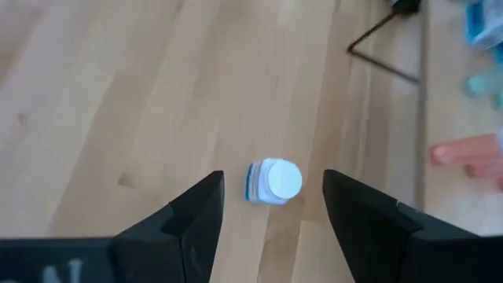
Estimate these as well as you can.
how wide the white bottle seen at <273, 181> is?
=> Close to 4.8 cm.
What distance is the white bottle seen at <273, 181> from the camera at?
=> I'd say 25.6 cm.
